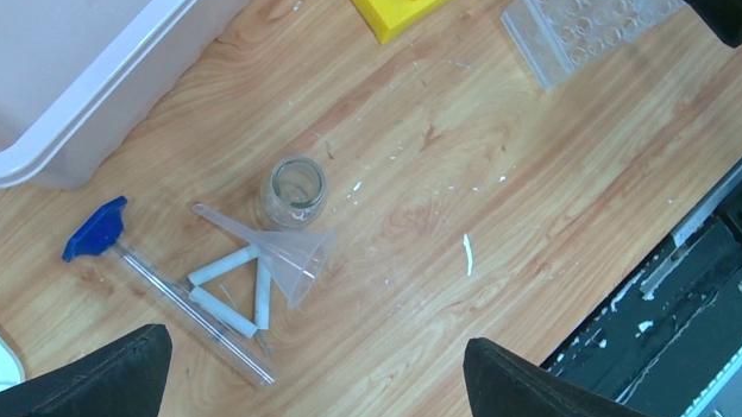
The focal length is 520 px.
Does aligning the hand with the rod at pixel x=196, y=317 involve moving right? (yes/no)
No
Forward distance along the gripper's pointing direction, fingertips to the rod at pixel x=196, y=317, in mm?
134 mm from the fingertips.
